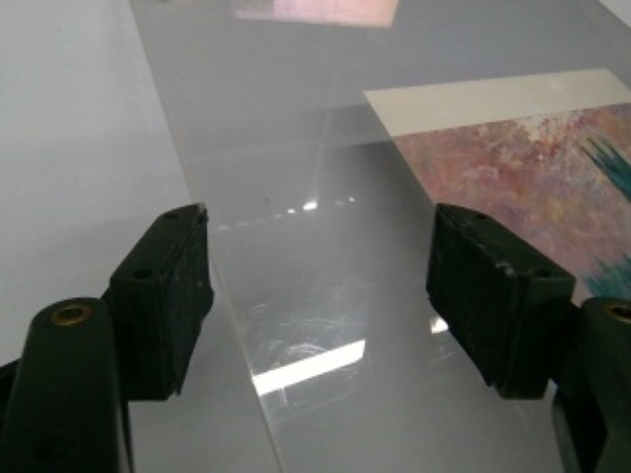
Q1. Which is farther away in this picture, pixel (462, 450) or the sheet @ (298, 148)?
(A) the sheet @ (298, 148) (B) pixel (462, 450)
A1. (A) the sheet @ (298, 148)

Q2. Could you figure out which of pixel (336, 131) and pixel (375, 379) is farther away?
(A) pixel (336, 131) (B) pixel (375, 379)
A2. (A) pixel (336, 131)

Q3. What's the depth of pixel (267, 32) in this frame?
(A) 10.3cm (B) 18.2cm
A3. (B) 18.2cm

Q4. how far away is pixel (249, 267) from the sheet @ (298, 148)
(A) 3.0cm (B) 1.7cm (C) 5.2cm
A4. (C) 5.2cm

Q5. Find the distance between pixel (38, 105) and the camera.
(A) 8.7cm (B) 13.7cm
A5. (B) 13.7cm

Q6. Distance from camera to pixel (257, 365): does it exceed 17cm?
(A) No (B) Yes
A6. (A) No

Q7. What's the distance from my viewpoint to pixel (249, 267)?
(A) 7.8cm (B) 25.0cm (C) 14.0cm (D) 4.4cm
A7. (C) 14.0cm

